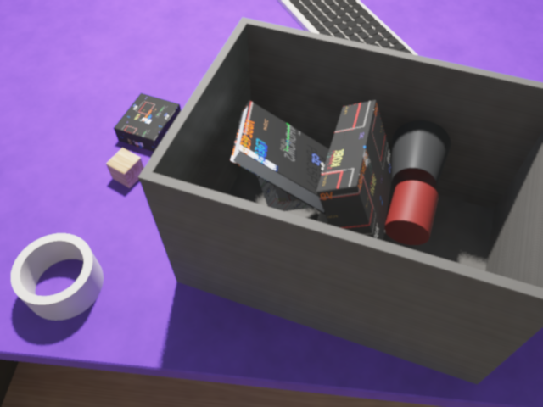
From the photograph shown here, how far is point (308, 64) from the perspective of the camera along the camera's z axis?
0.626m

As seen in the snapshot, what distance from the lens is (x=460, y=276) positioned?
0.421m

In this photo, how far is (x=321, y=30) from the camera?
927 millimetres

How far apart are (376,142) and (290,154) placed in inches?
3.76

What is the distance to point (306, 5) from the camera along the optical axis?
0.968 m

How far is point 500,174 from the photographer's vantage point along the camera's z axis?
65.8cm

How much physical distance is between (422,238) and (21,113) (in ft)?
2.192

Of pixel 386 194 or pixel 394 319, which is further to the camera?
pixel 386 194

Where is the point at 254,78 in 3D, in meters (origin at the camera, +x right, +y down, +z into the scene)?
(-0.023, -0.166, 0.678)

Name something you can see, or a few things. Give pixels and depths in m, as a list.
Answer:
- cylinder [411, 213]: 0.527 m
- block [125, 167]: 0.723 m
- book [279, 154]: 0.555 m

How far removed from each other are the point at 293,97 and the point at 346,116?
11.9cm

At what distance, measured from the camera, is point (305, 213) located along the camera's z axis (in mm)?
714

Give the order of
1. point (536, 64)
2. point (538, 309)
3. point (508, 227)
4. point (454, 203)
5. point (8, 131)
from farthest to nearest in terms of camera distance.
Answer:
1. point (536, 64)
2. point (8, 131)
3. point (454, 203)
4. point (508, 227)
5. point (538, 309)

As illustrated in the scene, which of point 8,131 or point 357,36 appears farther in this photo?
point 357,36

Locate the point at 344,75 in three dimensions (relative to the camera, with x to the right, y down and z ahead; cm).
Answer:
(8.8, -15.5, 62.1)

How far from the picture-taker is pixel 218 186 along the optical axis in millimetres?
683

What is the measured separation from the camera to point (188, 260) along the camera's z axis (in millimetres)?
592

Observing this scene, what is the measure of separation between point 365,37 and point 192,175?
496mm
